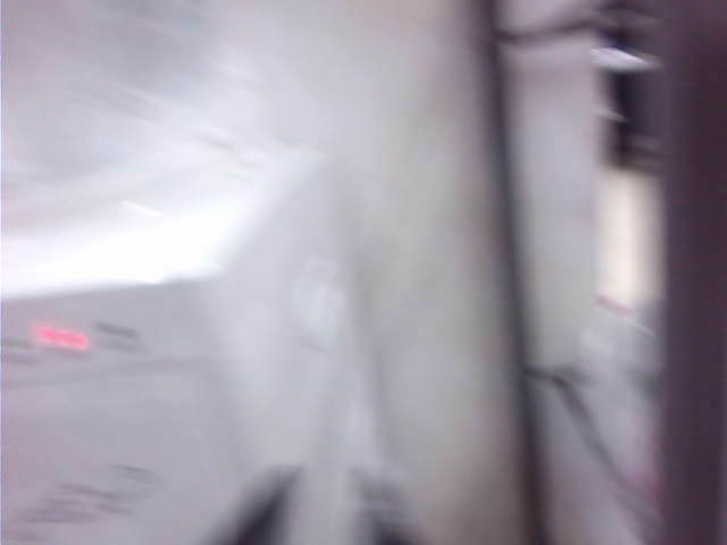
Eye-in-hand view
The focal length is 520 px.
(1) Where along the depth axis is the spot at x=183, y=526, counting from the camera? [inches]
Solution: 9.6 in
(2) What is the direct line distance between the spot at x=126, y=24 and the spot at x=199, y=509? [inches]
Solution: 9.0 in
(3) Estimate the true distance between the spot at x=514, y=65 and the spot at x=218, y=242. [inches]
Solution: 12.9 in
(4) Depth to the spot at x=199, y=509, please. [inches]
Solution: 9.4 in
(5) I need the depth offset of the spot at x=290, y=148 relative to the spot at x=218, y=242, please. [inches]
Solution: 7.6 in
(6) Guess how far the spot at x=16, y=313 is from the lens. [inches]
Solution: 8.2 in
